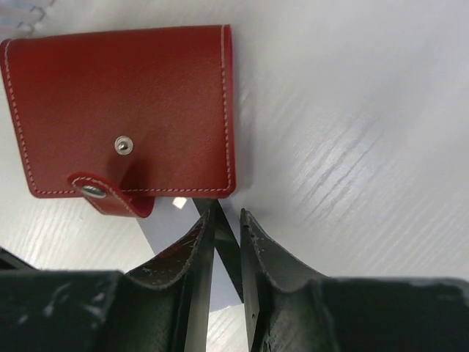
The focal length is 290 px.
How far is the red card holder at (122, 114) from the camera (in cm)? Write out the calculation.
True size: about 10.3 cm
Edge pixels: (15, 131), (232, 117)
Size in the image = sqrt((232 - 15)^2 + (131 - 117)^2) = 217 px
Distance = focal length * true size / size in the image = 290 * 10.3 / 217 = 13.8 cm
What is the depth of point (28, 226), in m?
0.170
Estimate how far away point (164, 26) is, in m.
0.130
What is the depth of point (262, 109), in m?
0.135
